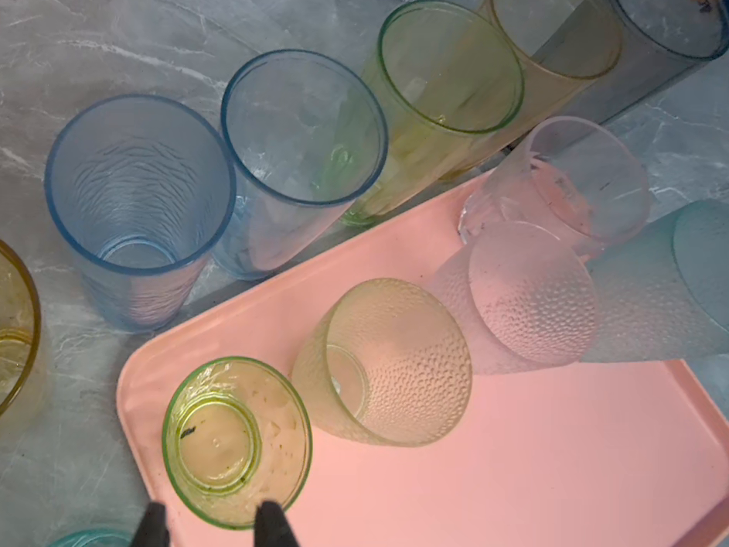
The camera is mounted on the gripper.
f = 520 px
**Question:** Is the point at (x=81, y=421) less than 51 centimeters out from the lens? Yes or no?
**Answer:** Yes.

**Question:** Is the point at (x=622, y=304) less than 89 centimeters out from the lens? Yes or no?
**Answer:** Yes.

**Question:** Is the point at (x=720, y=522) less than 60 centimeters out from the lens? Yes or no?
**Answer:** Yes.

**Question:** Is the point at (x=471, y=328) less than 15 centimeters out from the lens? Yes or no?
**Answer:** No.

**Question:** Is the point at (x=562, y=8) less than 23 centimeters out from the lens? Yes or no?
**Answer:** No.

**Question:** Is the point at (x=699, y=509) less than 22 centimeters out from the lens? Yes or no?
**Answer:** No.

